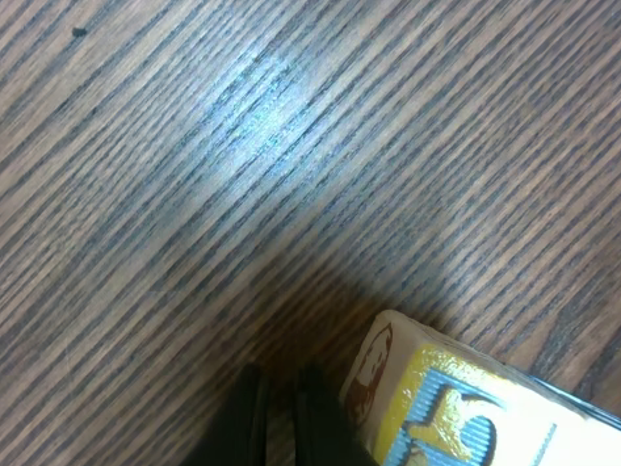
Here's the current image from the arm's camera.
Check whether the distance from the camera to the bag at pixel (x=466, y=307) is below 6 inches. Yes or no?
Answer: I don't see any bag in this image.
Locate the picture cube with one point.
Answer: (x=448, y=404)
